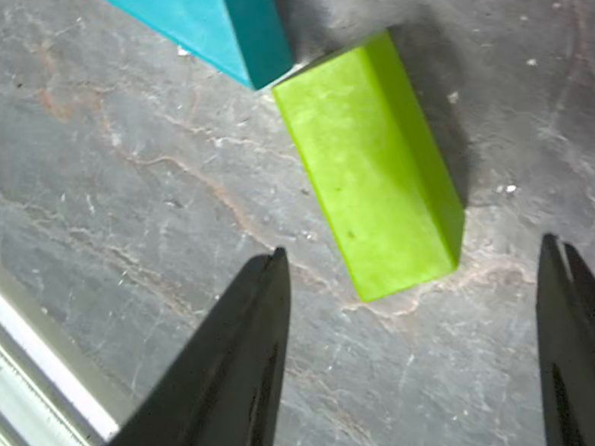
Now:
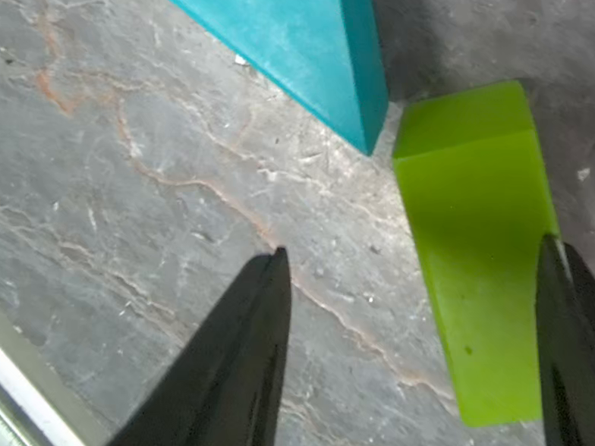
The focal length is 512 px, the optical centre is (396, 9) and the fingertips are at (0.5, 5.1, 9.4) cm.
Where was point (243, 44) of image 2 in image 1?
[155, 21]
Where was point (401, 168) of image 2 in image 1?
[274, 93]
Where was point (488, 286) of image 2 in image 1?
[355, 176]
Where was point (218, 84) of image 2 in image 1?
[169, 75]
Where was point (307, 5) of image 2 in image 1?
out of view
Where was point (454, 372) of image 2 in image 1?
[347, 259]
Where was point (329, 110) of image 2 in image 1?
[219, 57]
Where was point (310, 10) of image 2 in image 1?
out of view
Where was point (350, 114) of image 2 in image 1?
[233, 58]
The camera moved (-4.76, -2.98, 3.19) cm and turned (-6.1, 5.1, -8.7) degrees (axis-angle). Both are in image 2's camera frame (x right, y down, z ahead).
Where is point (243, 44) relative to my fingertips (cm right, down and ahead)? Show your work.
In image 1: (155, 21)
Lens distortion: small
Corrected for the turn = (155, 21) rotated by (6.1, -5.1, 8.7) degrees = (100, -76)
Parallax in x = 100 − 243 = -143 px
Pixels from centre = 100 − 396 = -296 px
Depth = (focal length × move right − pixels from centre × move ahead) ÷ parallax = (512 × (-4.76) − (-296) × 3.19) ÷ (-143) = (-2437.12 − (-944.24)) ÷ (-143) = -1492.88 ÷ (-143) = 10.4 cm
Right of the camera = (x − centre x) × depth ÷ focal length = (243 − 396) × 10.4 ÷ 512 = -3.1 cm
Down from the camera = (y − centre y) × depth ÷ focal length = (44 − 9) × 10.4 ÷ 512 = 0.7 cm
Offset = (right, down, depth) − fingertips = (-3.1, 0.7, 10.4) − (0.5, 5.1, 9.4) = (-3.6, -4.4, 1.0) cm
Between the fingers? no
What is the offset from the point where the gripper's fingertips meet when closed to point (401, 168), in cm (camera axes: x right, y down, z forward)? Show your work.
In image 1: (274, 93)
Lens distortion: small
Corrected for the turn = (274, 93) rotated by (6.1, -5.1, 8.7) degrees = (219, 16)
Parallax in x = 219 − 401 = -182 px
Pixels from centre = 219 − 396 = -177 px
Depth = (focal length × move right − pixels from centre × move ahead) ÷ parallax = (512 × (-4.76) − (-177) × 3.19) ÷ (-182) = (-2437.12 − (-564.63)) ÷ (-182) = -1872.49 ÷ (-182) = 10.3 cm
Right of the camera ≈ 0.1 cm
Down from the camera ≈ 3.0 cm
Offset = (right, down, depth) − fingertips = (0.1, 3.0, 10.3) − (0.5, 5.1, 9.4) = (-0.4, -2.1, 0.9) cm
Between the fingers? no
